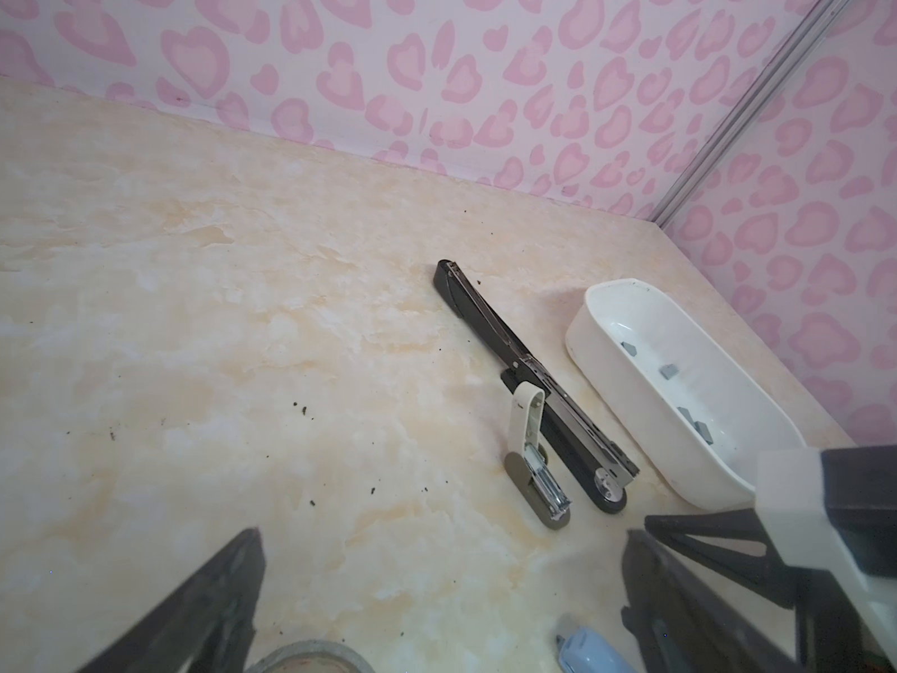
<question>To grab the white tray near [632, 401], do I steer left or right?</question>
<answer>Right.</answer>
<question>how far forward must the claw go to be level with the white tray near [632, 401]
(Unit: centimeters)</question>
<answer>24.6 centimeters.</answer>
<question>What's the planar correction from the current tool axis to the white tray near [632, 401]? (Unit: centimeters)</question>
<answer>Right: 19.8 centimeters, then down: 13.7 centimeters.</answer>
